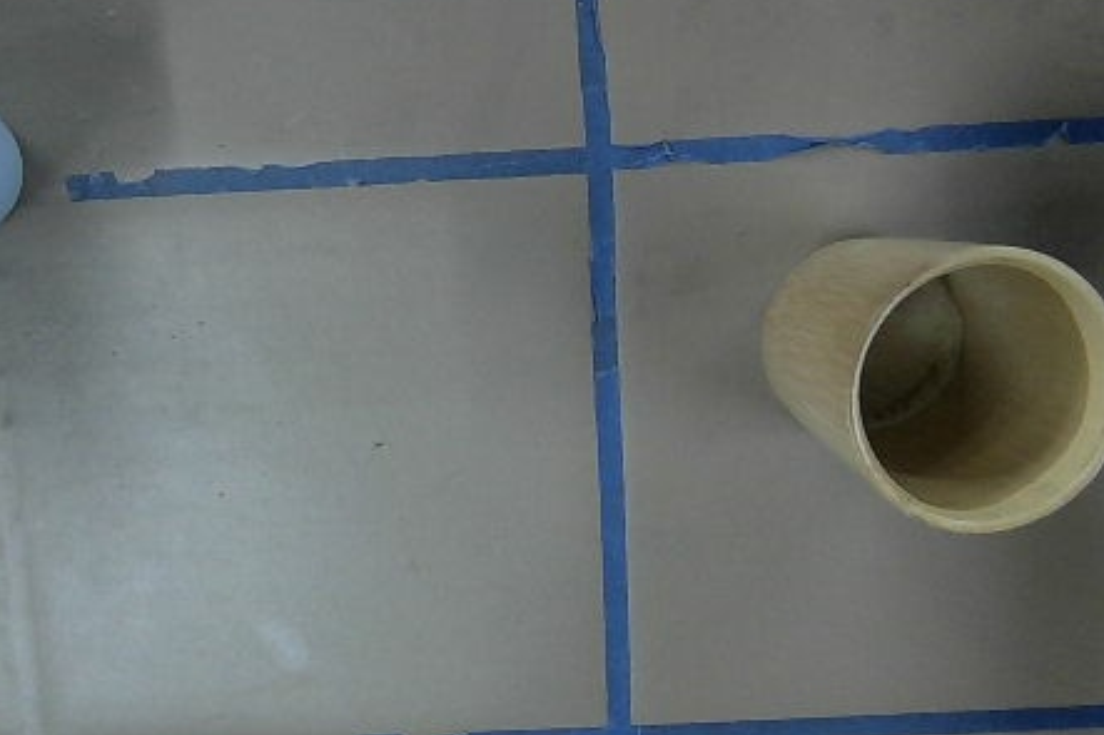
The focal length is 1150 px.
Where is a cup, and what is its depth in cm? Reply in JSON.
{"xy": [963, 372], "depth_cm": 43.7}
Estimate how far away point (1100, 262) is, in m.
0.453
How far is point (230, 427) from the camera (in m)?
0.465
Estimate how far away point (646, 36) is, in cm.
44.2
